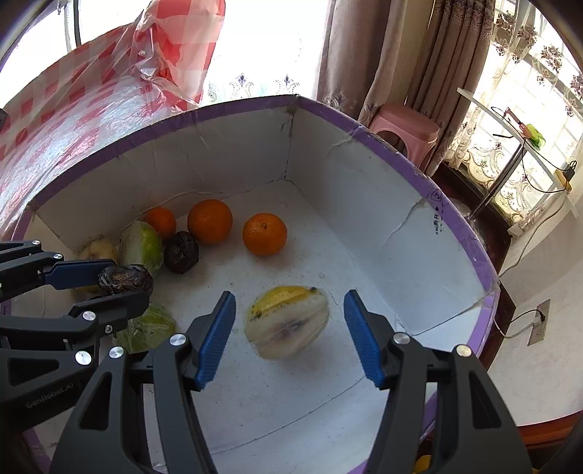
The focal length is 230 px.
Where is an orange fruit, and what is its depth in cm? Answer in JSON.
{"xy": [209, 218], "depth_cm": 19.6}
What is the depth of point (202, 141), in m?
0.187
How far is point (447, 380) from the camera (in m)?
0.055
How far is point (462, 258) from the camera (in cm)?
11.7
